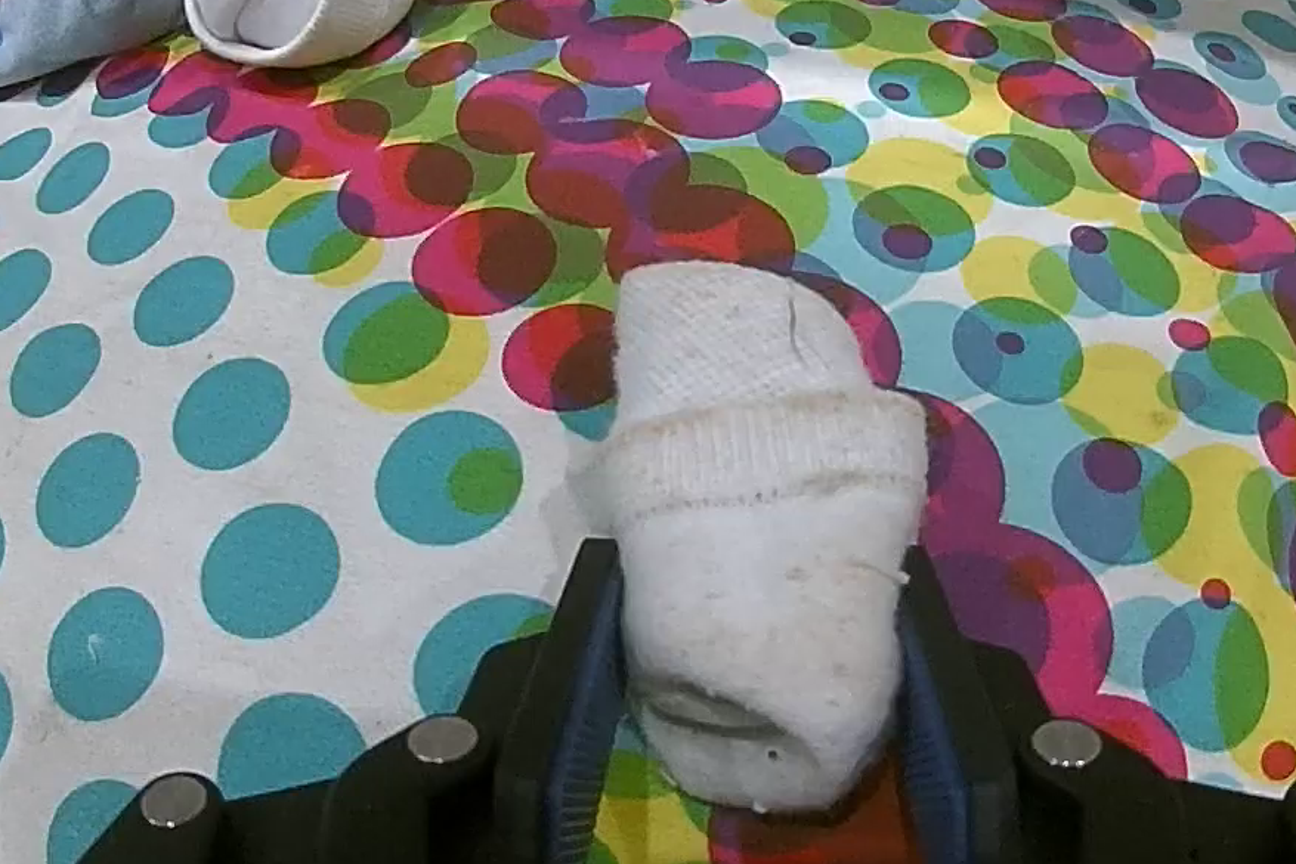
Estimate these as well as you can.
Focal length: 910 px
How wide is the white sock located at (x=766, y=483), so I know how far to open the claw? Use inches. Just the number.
1.4
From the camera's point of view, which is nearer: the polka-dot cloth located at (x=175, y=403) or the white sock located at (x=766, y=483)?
white sock
